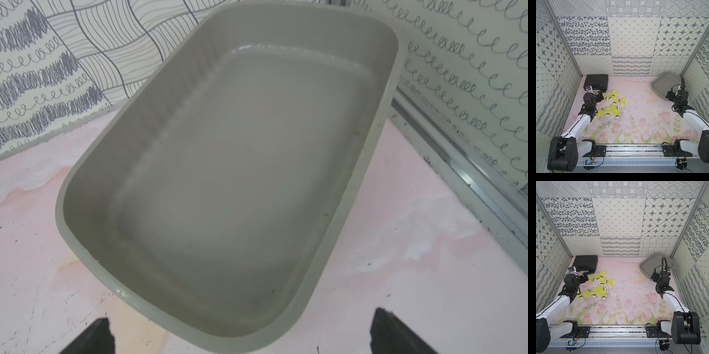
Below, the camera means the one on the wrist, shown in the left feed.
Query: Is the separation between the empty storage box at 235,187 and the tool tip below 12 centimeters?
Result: no
